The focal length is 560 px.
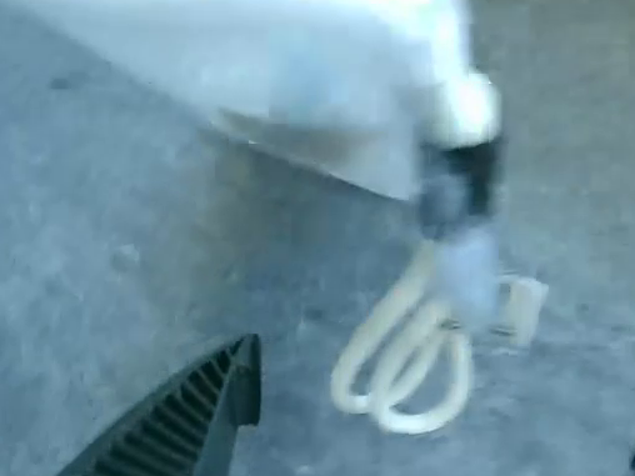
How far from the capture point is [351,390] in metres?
0.230

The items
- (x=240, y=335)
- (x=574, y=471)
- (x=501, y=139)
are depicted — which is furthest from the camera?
(x=501, y=139)

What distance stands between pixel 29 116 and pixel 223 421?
0.305m

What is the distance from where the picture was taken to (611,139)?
29.4 cm

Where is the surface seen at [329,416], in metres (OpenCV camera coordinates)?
(0.005, 0.072, 0.225)

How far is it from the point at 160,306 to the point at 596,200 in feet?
0.697

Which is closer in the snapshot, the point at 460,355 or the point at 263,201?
the point at 460,355

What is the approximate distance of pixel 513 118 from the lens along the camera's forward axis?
309mm

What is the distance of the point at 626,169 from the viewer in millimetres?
282

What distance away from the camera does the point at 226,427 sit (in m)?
0.112

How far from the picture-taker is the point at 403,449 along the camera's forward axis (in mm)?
216

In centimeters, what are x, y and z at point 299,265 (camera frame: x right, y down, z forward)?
(-0.9, 1.3, 26.7)

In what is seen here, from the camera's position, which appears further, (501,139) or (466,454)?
(501,139)

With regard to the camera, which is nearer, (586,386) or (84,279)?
(586,386)

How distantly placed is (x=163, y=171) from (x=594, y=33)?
266 mm

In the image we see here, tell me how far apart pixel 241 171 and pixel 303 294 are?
8.4 centimetres

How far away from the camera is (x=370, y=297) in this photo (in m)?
0.254

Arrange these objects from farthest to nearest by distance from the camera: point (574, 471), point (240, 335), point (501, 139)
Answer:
point (501, 139), point (240, 335), point (574, 471)

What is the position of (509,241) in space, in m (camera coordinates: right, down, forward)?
(0.089, 0.002, 0.264)

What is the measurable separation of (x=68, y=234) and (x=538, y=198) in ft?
0.777

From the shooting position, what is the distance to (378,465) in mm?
213

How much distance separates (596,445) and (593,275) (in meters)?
0.074

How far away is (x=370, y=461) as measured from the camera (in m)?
0.214
